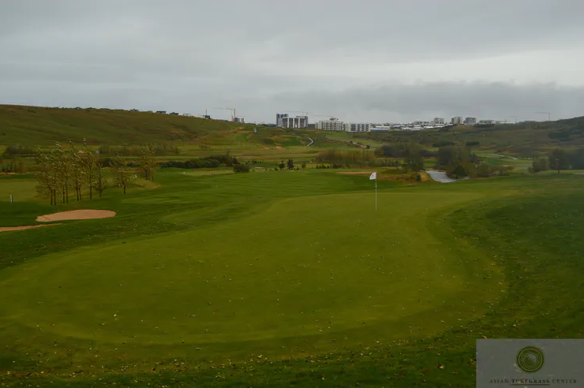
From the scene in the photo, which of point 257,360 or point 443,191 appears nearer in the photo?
point 257,360

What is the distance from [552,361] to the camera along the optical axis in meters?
10.7

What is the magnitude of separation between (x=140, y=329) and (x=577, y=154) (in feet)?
226

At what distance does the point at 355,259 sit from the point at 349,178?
51.4m

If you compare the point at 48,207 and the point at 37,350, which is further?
the point at 48,207

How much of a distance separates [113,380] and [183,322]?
11.5ft

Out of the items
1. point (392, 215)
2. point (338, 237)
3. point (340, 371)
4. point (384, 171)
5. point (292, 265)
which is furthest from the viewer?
point (384, 171)

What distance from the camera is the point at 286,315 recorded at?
1460 cm

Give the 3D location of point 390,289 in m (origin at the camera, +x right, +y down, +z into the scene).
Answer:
(3.66, 3.54, 16.90)

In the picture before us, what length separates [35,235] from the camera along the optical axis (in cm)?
2729

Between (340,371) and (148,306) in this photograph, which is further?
(148,306)

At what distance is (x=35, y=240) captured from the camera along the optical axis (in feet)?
84.6

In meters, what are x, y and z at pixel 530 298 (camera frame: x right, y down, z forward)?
(8.46, 3.71, 16.10)

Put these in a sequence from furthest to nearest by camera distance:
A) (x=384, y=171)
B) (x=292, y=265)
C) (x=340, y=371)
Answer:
(x=384, y=171) → (x=292, y=265) → (x=340, y=371)

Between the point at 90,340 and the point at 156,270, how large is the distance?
19.1 ft

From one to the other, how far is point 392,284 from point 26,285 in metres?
13.8

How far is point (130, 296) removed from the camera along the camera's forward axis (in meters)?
16.0

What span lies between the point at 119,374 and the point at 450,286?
470 inches

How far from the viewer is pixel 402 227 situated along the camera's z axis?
25.9 m

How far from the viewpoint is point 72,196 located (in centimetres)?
5164

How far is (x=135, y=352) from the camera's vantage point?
1234cm

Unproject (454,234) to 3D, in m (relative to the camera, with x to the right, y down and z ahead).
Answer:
(8.85, 2.21, 24.68)

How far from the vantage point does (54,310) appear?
14843mm
